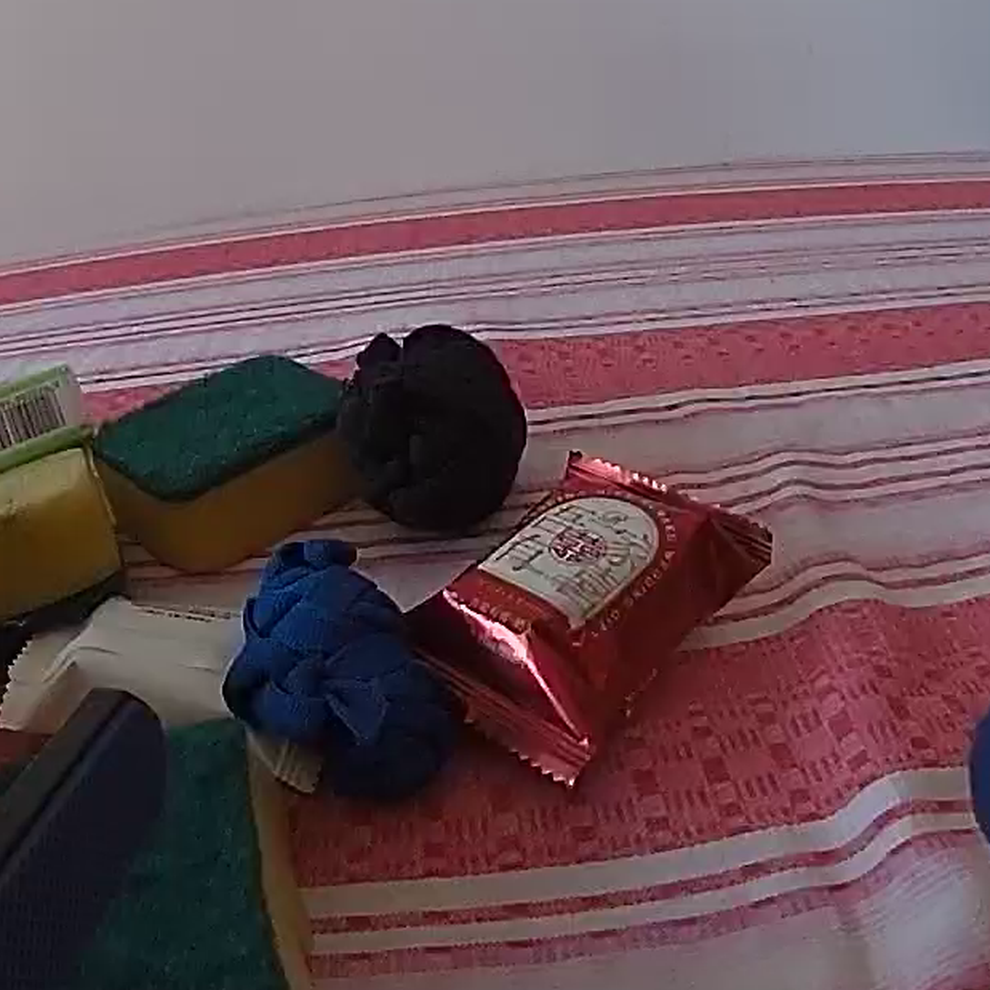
- After rotating the image 180 degrees, is the green-topped yellow sponge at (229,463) on the right or left of the red packet at (549,637)?
- Right.
- Looking at a see-through print of this image from behind, is the red packet at (549,637) to the right or left of the green-topped yellow sponge?
- Left.
